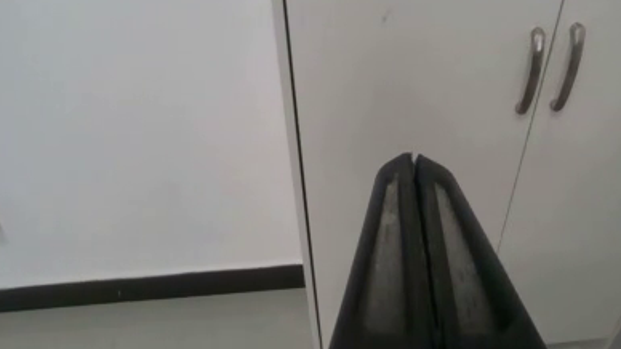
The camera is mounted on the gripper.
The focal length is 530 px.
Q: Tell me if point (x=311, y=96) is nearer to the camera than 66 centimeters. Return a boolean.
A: true
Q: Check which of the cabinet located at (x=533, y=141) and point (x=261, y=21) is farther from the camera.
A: point (x=261, y=21)
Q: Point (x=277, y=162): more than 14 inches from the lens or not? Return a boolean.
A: true
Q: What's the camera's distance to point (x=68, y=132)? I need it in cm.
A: 77 centimeters
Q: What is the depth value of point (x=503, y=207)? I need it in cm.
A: 55 centimeters
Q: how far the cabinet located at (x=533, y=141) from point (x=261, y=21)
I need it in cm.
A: 36 centimeters
